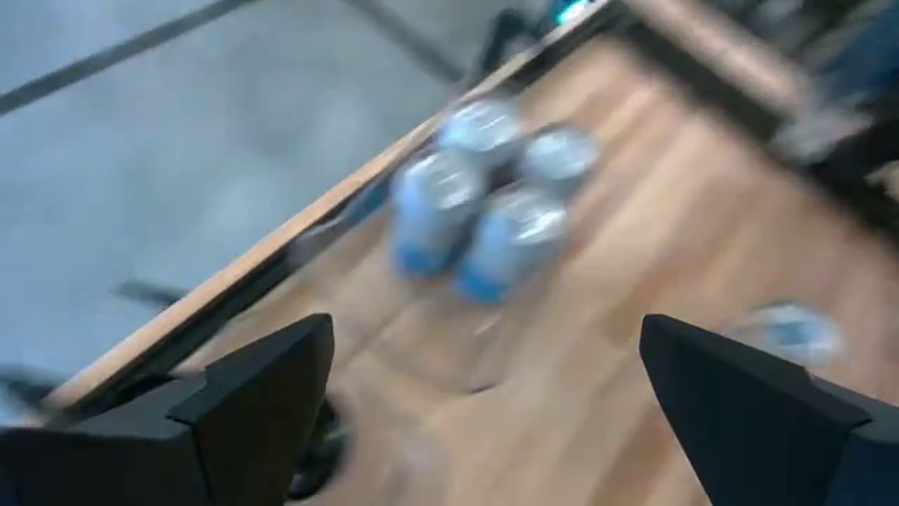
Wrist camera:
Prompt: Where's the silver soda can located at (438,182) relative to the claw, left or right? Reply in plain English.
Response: Left!

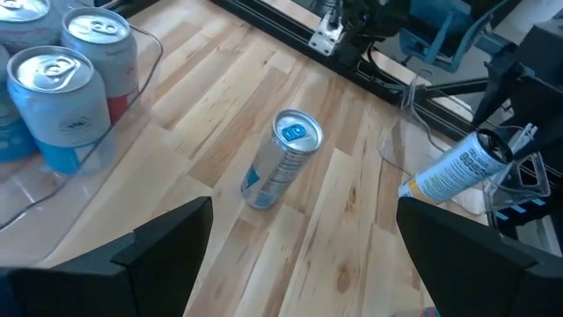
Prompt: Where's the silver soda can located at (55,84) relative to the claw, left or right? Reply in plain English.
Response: Left!

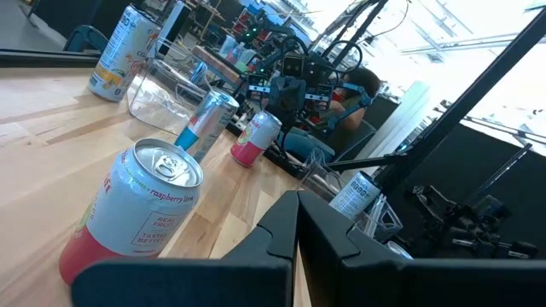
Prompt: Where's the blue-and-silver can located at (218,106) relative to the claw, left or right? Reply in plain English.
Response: Left!

